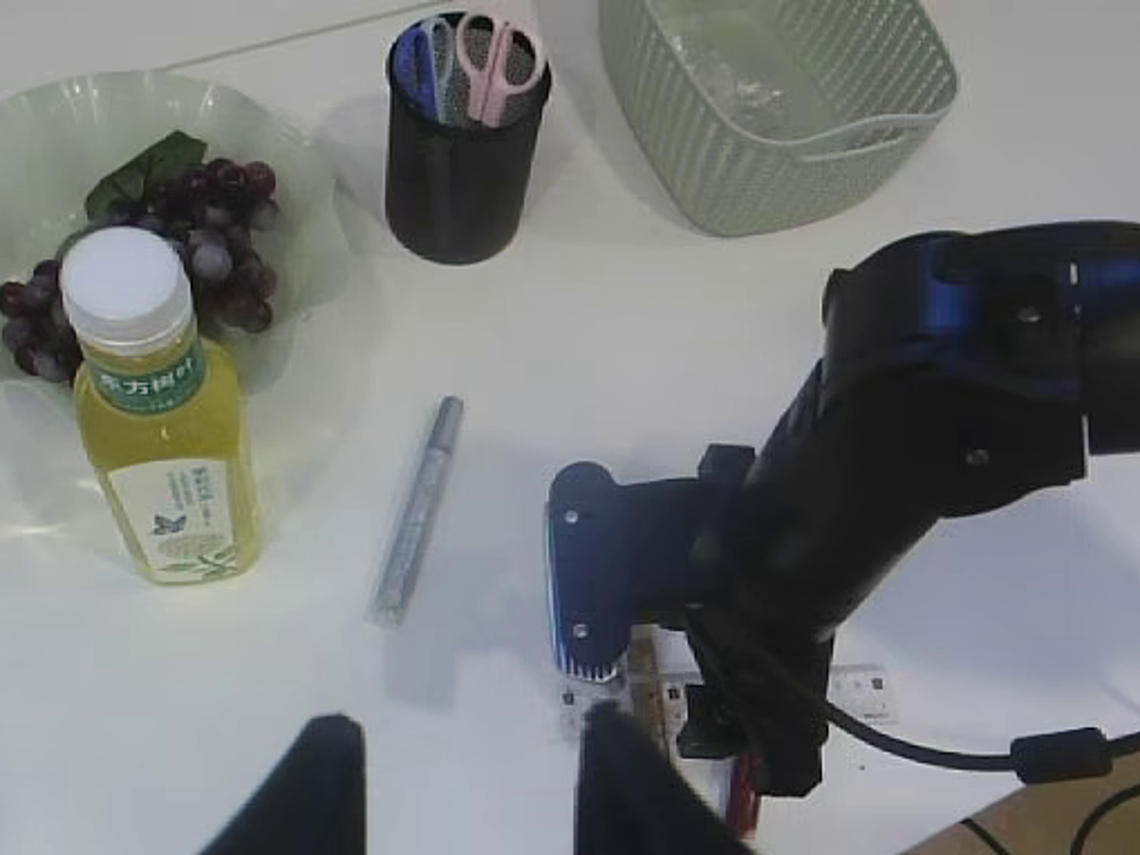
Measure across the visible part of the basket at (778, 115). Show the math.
Actual size ≈ 17.9 cm
Edge pixels: (623, 118), (941, 118)
Size in pixels = 941 - 623 = 318 px
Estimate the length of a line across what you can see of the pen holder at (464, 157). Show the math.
Actual size ≈ 7.6 cm
Edge pixels: (389, 136), (537, 139)
Size in pixels = sqrt((537 - 389)^2 + (139 - 136)^2) = 148 px
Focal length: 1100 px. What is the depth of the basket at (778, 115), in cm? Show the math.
Depth = focal length * actual size / size in pixels = 1100 * 17.9 / 318 = 61.9 cm
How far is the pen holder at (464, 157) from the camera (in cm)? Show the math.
Depth = focal length * actual size / size in pixels = 1100 * 7.6 / 148 = 56.5 cm
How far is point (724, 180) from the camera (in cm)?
60.6
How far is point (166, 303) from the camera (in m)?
0.357
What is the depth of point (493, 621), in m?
0.535
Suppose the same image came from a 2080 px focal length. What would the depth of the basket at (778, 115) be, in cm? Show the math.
Depth = focal length * actual size / size in pixels = 2080 * 17.9 / 318 = 117.1 cm
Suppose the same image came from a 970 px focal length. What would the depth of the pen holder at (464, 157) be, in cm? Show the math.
Depth = focal length * actual size / size in pixels = 970 * 7.6 / 148 = 49.8 cm
